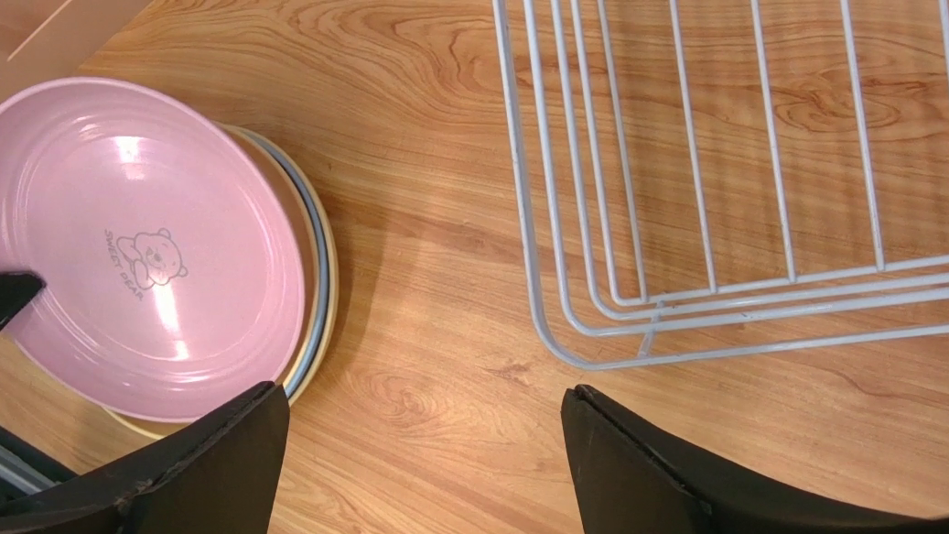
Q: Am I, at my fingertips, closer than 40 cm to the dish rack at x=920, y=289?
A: Yes
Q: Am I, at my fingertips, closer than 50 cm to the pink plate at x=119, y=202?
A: Yes
